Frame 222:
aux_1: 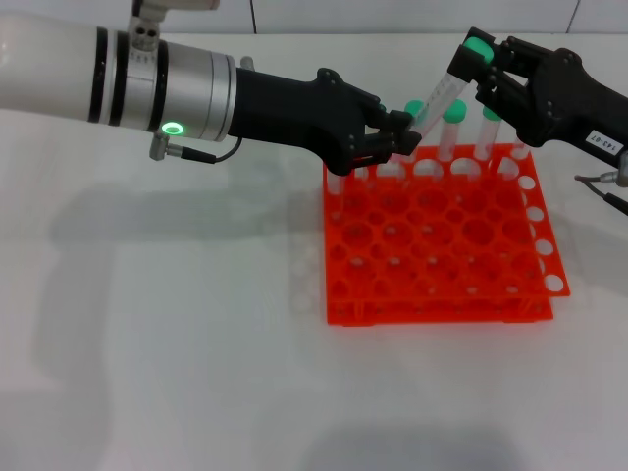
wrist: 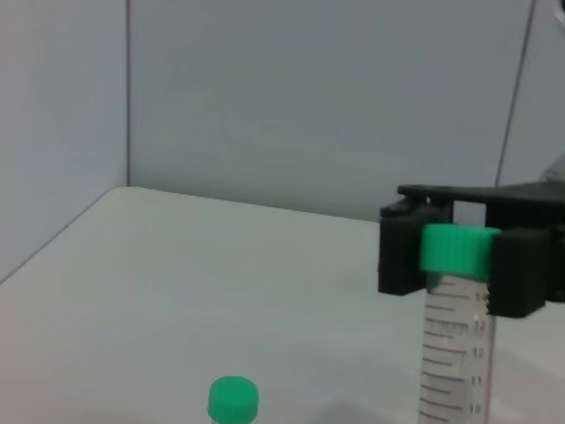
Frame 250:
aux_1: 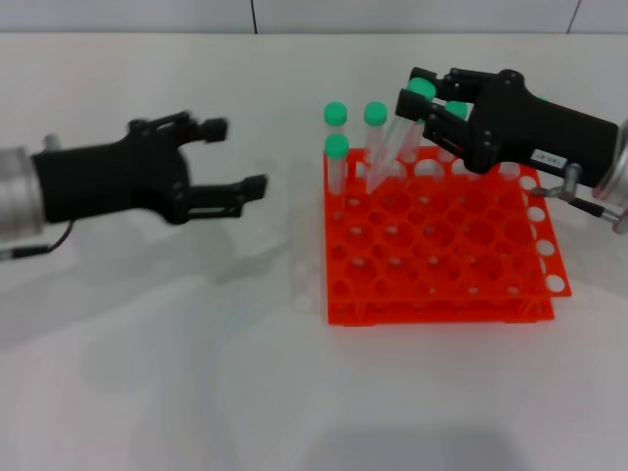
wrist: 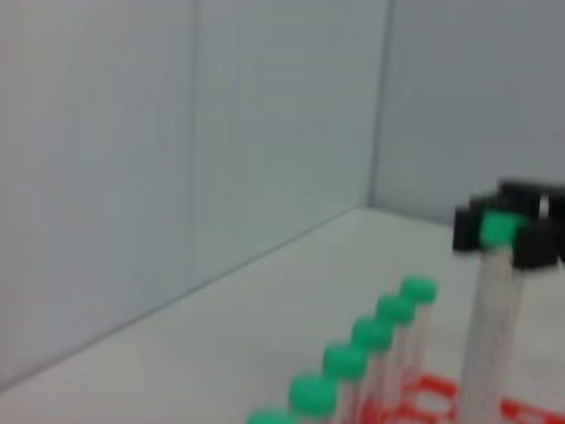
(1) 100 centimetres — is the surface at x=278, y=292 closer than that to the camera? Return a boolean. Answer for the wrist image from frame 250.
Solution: True
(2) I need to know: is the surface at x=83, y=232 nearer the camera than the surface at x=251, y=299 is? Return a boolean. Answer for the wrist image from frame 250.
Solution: True
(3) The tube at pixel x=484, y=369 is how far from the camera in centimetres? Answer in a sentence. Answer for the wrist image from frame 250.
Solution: I'd say 37.4 centimetres.
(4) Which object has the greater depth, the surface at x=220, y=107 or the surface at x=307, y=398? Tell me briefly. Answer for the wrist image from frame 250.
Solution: The surface at x=220, y=107, I'd say.
